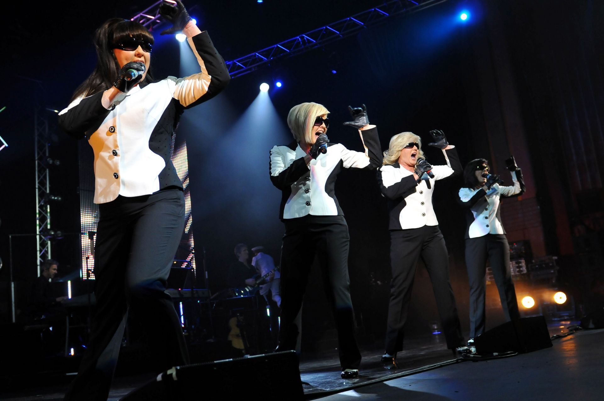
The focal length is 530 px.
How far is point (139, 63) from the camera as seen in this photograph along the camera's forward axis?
6.95 feet

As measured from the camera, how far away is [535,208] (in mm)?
10203

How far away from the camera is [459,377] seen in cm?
308

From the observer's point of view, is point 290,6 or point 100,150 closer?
point 100,150

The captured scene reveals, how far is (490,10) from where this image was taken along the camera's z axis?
439 inches

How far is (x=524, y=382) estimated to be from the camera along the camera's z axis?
2.60 metres

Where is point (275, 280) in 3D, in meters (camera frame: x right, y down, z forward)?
(-0.49, 1.46, 9.65)

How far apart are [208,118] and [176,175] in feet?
32.2

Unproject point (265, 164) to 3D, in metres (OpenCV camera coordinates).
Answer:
(-0.85, -0.85, 12.27)

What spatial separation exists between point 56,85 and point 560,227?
1098 cm

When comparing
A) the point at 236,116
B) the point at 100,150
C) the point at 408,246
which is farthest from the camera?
the point at 236,116

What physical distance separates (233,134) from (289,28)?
9.42ft

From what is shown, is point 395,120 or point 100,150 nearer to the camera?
point 100,150

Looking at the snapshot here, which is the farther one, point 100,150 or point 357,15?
point 357,15

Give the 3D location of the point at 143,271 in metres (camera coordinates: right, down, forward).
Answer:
(-0.62, 0.28, 2.07)

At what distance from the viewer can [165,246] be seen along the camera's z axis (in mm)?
2176

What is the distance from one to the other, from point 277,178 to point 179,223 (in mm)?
1328

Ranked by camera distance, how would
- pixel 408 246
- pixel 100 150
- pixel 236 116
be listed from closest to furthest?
pixel 100 150
pixel 408 246
pixel 236 116

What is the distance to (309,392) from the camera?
9.75ft

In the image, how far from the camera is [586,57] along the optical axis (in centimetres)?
1063

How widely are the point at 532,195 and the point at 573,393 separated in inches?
349

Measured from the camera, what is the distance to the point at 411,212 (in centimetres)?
458

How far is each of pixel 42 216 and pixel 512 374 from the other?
35.5 ft
